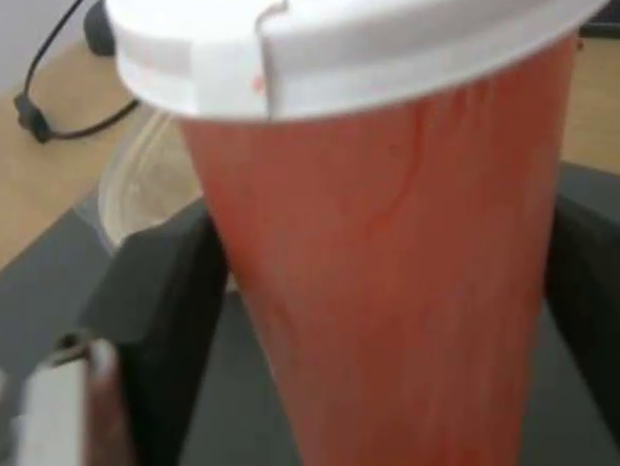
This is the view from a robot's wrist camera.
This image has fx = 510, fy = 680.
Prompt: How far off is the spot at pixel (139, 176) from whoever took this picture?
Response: 11.6 in

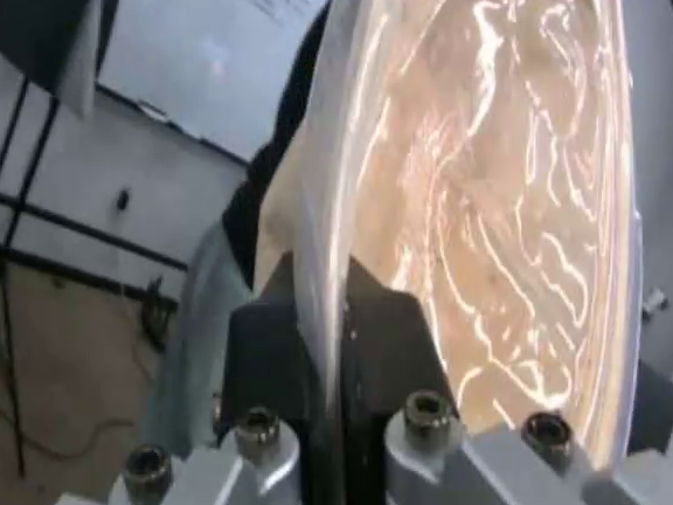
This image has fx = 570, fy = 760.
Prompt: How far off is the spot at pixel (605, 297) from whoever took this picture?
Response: 8.2 in

